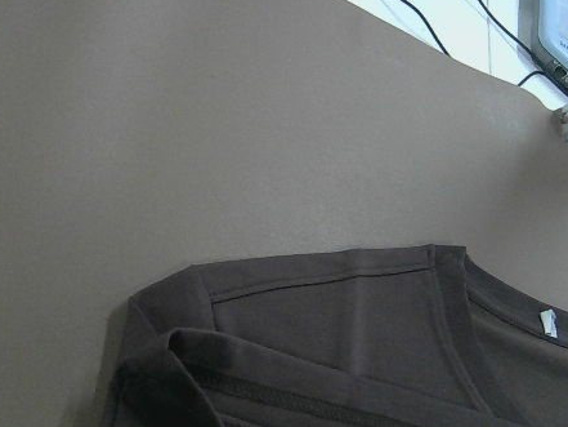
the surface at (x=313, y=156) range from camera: 32 centimeters
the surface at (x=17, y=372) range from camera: 21 centimeters
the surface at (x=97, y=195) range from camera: 25 centimeters
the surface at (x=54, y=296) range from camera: 23 centimeters
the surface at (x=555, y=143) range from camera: 43 centimeters
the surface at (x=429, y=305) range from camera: 31 centimeters
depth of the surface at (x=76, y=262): 24 centimeters
